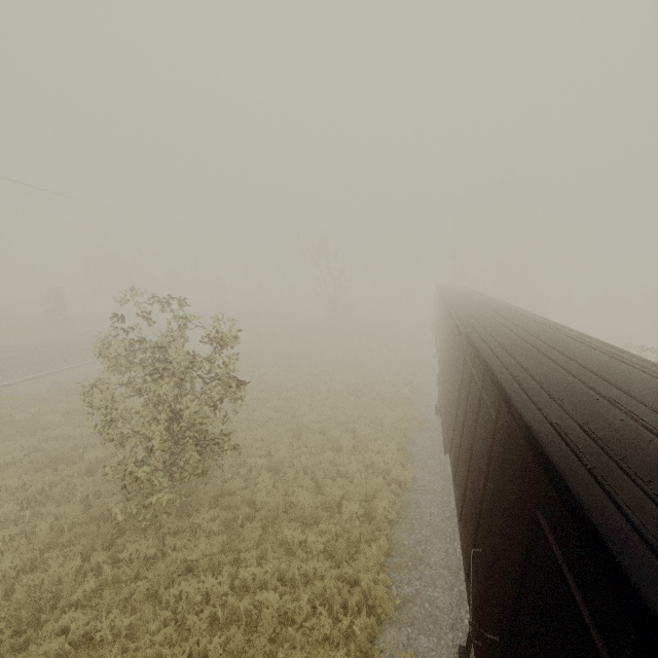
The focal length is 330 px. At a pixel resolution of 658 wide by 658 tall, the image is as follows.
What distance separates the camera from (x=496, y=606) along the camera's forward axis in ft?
13.0

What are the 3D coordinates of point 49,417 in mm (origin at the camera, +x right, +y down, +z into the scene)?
(-10778, 3434, 12703)

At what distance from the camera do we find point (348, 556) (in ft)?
24.7

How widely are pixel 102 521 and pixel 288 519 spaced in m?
4.70

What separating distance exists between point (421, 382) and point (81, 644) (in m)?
16.8

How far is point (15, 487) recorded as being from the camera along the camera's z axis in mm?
9445

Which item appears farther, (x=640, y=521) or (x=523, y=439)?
(x=523, y=439)

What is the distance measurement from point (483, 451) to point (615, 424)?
245 cm

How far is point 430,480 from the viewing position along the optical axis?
408 inches

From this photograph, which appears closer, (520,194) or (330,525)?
(330,525)

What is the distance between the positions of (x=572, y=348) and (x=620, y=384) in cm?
223

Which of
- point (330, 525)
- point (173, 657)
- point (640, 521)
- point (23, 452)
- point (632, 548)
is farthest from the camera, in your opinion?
point (23, 452)

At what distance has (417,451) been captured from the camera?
39.4ft

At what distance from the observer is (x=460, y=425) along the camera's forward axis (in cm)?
825

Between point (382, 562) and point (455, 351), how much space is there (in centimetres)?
634

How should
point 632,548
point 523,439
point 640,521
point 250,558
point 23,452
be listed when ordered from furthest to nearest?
point 23,452, point 250,558, point 523,439, point 640,521, point 632,548

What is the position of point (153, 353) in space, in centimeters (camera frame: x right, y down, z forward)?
(-455, 63, 855)

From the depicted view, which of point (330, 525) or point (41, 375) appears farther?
point (41, 375)

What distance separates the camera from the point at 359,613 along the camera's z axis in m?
6.77

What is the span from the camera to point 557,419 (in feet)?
11.6
